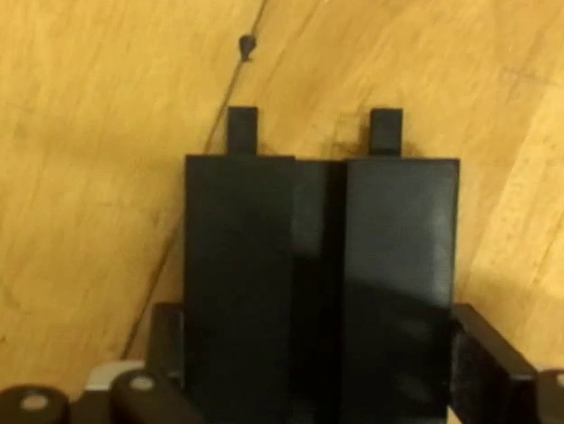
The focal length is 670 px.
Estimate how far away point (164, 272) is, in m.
0.170
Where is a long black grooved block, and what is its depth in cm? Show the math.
Position in the image: (403, 190)
Edge pixels: (343, 317), (448, 322)
Span in the image = √((448 - 343)² + (322 - 317)²) = 105 px
Actual span ≈ 2.5 cm
Distance = focal length · actual span / span in the image = 670 · 2.5 / 105 = 16.0 cm
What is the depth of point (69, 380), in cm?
17.1
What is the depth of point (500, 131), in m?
0.172
